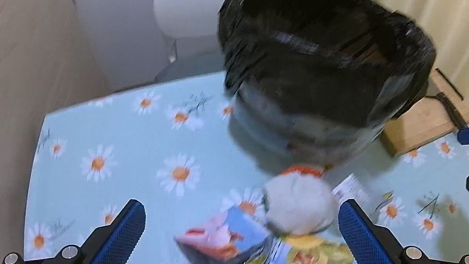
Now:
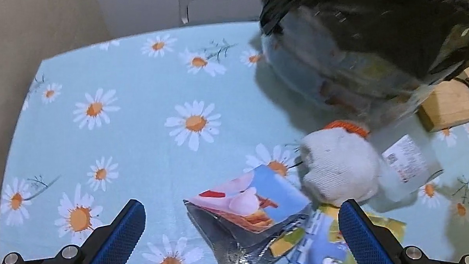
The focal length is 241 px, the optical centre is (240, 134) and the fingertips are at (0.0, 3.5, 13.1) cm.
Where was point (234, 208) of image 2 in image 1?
[211, 241]
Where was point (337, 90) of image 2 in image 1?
[293, 140]
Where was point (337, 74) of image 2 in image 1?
[289, 129]
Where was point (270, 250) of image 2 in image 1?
out of view
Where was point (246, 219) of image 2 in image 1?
[219, 250]
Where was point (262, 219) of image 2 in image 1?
[231, 249]
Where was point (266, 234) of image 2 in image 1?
[237, 259]
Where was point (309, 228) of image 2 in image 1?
[271, 254]
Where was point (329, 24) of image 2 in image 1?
[273, 95]
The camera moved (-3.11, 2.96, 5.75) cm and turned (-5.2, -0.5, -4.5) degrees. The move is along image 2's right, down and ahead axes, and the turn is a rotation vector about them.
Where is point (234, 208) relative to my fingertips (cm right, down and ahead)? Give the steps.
In image 1: (211, 241)
Lens distortion: too large to triangulate
Depth ~ 17.9 cm
Right of the camera = (x - centre x) * depth / focal length = (234 - 240) * 17.9 / 241 = -0.4 cm
Down from the camera = (y - centre y) * depth / focal length = (208 - 134) * 17.9 / 241 = 5.5 cm
Offset = (right, down, depth) - fingertips = (-0.4, 5.5, 17.9) - (0.0, 3.5, 13.1) = (-0.4, 2.0, 4.8) cm
Would closing now pinch that exact spot? no
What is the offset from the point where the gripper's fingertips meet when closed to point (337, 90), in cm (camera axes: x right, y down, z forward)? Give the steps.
In image 1: (293, 140)
Lens distortion: too large to triangulate
Depth ~ 21.4 cm
Right of the camera ~ 9.3 cm
Down from the camera ~ -4.2 cm
Offset = (right, down, depth) - fingertips = (9.3, -4.2, 21.4) - (0.0, 3.5, 13.1) = (9.3, -7.7, 8.3) cm
Would closing now pinch that exact spot? no
